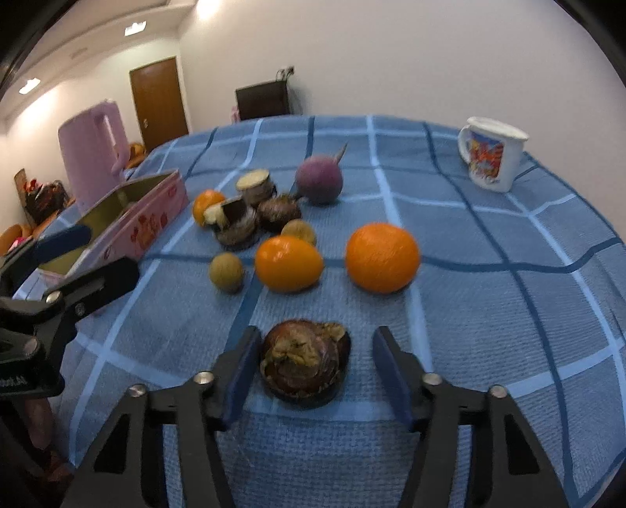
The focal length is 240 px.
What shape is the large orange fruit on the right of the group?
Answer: It is round, like a ball.
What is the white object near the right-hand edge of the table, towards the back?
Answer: A mug with a colourful picture
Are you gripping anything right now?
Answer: No, my jaws are open, with a dark brown fruit sitting between them.
What's the distance from my viewpoint to the purple radish at column 319, row 183? A rough figure will do. Tell me briefly.
Answer: Looks like 21 centimeters.
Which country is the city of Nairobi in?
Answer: Kenya
